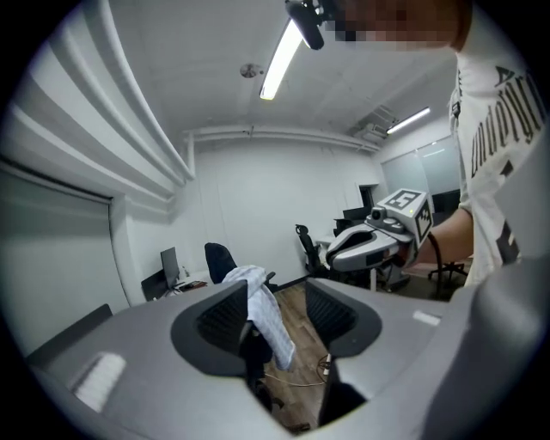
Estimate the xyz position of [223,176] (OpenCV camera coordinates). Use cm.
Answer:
(-89.4, -72.2, 204.2)

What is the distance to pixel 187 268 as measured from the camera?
1.749 meters

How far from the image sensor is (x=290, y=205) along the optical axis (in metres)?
2.337

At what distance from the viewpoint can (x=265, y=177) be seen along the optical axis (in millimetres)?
2243

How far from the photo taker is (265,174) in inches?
88.58

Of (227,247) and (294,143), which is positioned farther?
(294,143)

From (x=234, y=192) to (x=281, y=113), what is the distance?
1.773 metres

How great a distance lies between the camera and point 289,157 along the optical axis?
95.33 inches

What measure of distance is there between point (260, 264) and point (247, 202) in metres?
1.060

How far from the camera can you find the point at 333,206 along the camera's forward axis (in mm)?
2646

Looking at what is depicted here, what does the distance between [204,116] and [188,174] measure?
1.302 meters

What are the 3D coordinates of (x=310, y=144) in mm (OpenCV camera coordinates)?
(755, -1667, 2618)

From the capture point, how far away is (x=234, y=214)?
2.042 metres

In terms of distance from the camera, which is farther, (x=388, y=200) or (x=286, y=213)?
(x=286, y=213)

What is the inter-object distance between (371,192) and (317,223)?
2710 mm

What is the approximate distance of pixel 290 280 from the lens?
223.1 cm

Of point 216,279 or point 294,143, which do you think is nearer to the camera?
point 216,279

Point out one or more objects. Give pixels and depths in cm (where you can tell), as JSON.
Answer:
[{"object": "chair", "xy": [253, 354]}, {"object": "garment", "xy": [265, 320], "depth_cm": 17.2}]
